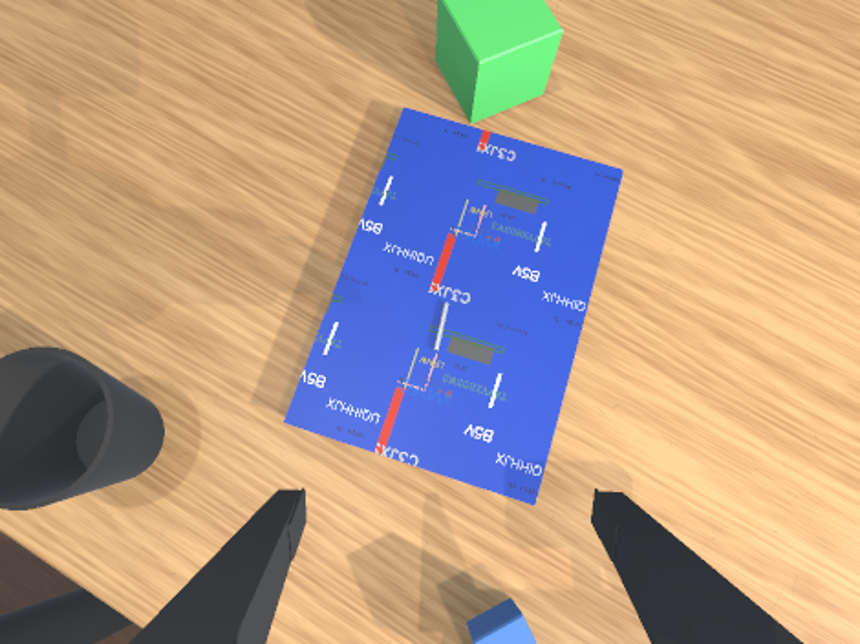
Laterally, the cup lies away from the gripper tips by 9.1 inches left.
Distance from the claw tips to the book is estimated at 8.9 inches.
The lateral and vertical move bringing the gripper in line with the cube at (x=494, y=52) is 1.6 inches right and 6.7 inches up.
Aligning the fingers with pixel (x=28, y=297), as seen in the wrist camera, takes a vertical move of 0.6 inches up.
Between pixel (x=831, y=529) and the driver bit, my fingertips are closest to the driver bit.
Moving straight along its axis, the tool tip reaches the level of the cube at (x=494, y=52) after 9.8 inches.
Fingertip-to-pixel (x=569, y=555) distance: 8.4 inches.
